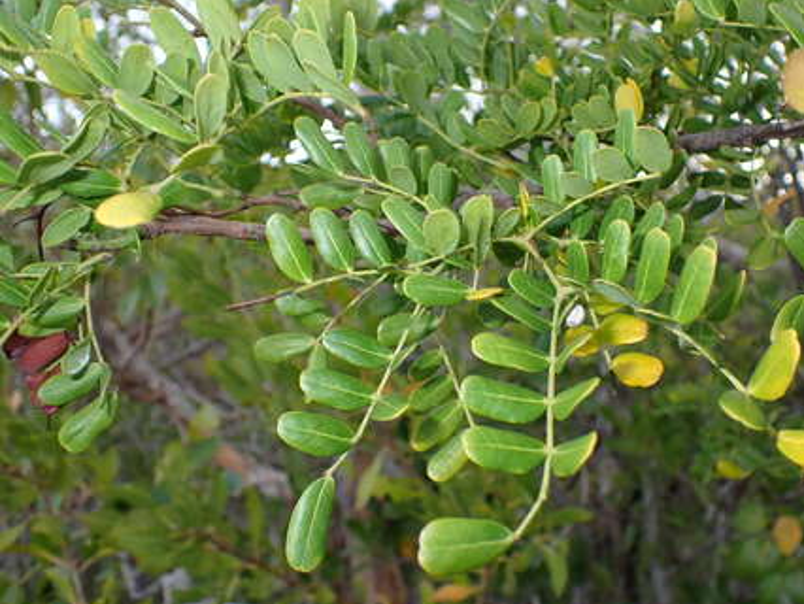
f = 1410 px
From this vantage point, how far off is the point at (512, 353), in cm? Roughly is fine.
36 centimetres
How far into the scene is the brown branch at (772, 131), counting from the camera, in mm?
428 millimetres
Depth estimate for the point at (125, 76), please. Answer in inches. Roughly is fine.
15 inches
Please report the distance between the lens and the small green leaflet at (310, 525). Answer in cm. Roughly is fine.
36 centimetres
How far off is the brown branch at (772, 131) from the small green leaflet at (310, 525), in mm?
185 millimetres
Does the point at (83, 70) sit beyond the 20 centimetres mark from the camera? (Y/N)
Y
